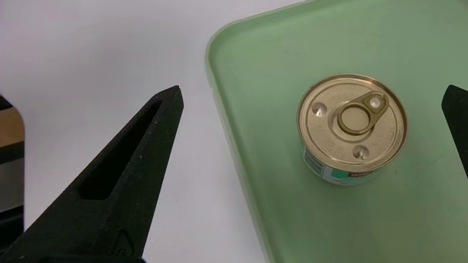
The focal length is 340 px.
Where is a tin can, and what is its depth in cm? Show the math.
Position in the image: (352, 117)
Edges: (300, 137), (406, 119)
Span in pixels = sqrt((406 - 300)^2 + (137 - 119)^2) = 108 px
Actual span: about 6.4 cm
Distance = focal length * actual span / span in pixels = 340 * 6.4 / 108 = 20.1 cm
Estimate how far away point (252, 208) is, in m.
0.211
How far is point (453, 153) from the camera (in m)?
0.228
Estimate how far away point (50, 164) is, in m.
0.237
